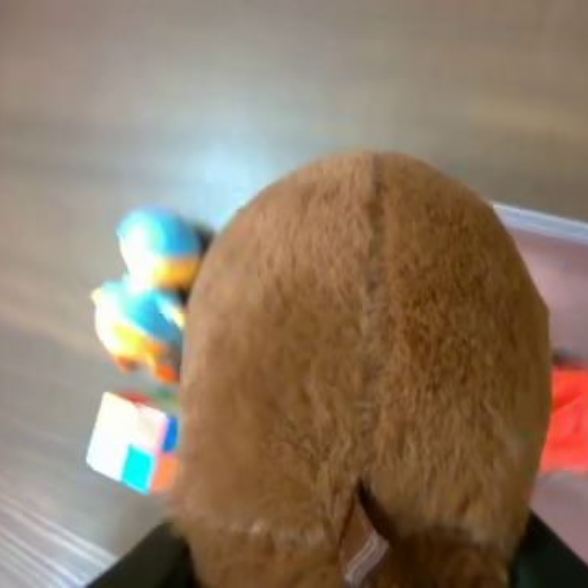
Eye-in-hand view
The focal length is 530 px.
[request] If the plush started tipping sideways toward the truck, which side of the plush, right or left as the camera sees it, would need a brace?
[reply] right
[request] In the horizontal range covered by the truck and the plush, is the plush at the right or left end?
[reply] left
